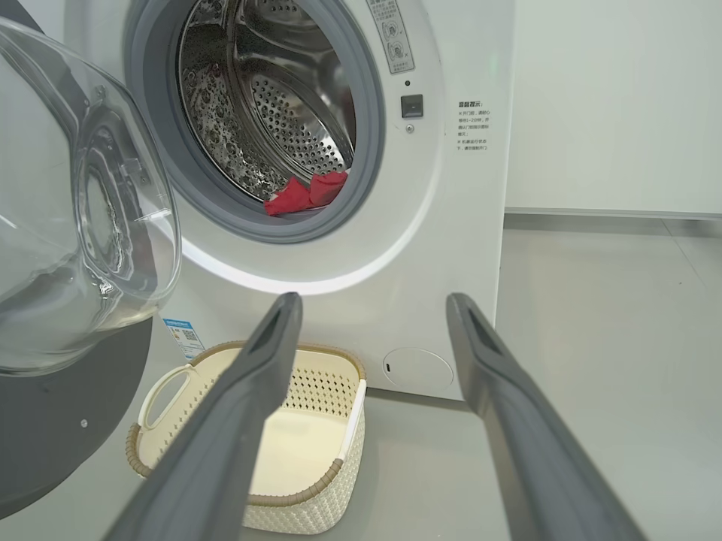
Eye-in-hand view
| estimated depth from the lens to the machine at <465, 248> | 40.6 cm. |
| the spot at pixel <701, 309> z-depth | 66.2 cm. |
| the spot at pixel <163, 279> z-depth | 30.4 cm. |
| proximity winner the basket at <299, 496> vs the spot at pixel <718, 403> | The basket at <299, 496>. |
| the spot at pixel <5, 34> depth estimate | 24.8 cm. |
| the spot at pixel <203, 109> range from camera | 66.8 cm. |
